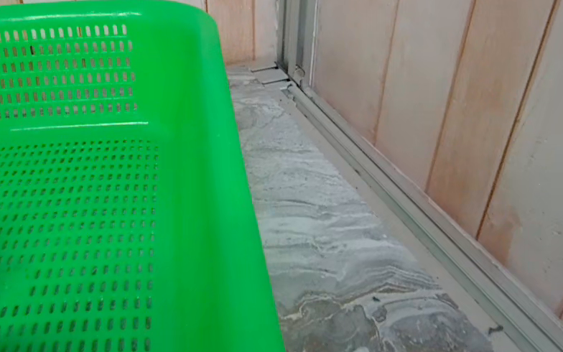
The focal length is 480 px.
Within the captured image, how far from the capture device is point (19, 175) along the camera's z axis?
32.6cm

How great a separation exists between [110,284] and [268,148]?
0.171 metres

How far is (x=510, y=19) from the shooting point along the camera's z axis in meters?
0.310

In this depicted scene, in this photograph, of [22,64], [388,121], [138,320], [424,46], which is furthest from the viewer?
[388,121]

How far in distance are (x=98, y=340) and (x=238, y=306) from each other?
12.0cm

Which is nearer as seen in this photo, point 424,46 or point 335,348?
point 335,348

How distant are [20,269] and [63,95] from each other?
5.60 inches

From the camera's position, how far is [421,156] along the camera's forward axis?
0.411 m

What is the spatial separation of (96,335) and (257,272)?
4.85 inches

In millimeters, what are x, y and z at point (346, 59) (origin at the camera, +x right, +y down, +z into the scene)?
(60, -107, 474)

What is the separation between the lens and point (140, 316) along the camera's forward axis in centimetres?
25.2

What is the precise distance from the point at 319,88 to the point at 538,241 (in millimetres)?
258

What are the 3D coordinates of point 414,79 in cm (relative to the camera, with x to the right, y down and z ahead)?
(10.2, -7.4, 39.8)

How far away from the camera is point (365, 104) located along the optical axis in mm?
461

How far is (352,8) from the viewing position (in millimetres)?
447

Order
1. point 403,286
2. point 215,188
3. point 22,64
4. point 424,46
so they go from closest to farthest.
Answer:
point 215,188 → point 403,286 → point 22,64 → point 424,46

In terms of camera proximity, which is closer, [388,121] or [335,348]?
[335,348]

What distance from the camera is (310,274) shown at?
29.3 cm

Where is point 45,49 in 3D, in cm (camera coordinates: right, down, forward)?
(-17.8, -8.8, 33.3)

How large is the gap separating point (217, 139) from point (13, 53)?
0.706 feet

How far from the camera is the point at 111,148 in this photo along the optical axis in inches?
14.01

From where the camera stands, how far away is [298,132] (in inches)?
16.28

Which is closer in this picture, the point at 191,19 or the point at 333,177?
the point at 191,19
